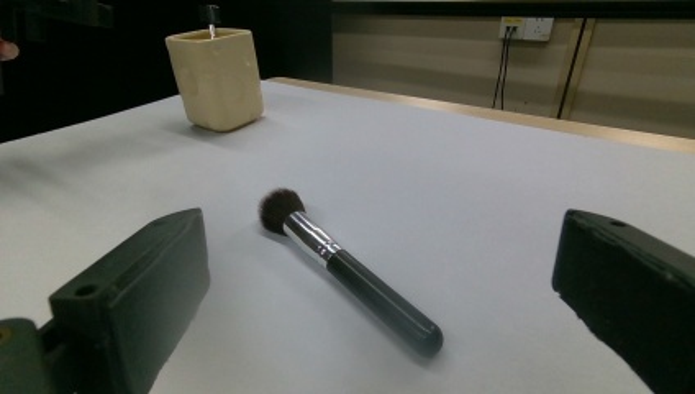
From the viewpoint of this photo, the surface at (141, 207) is 12.0 inches away.
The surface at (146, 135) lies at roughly 17.8 inches from the camera.
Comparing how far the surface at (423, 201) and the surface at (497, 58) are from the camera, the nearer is the surface at (423, 201).
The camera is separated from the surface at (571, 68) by 49.8 inches.
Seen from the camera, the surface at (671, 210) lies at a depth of 10.3 inches.
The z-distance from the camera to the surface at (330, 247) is 8.8 inches.
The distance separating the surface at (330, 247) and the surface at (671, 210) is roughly 10.0 inches.
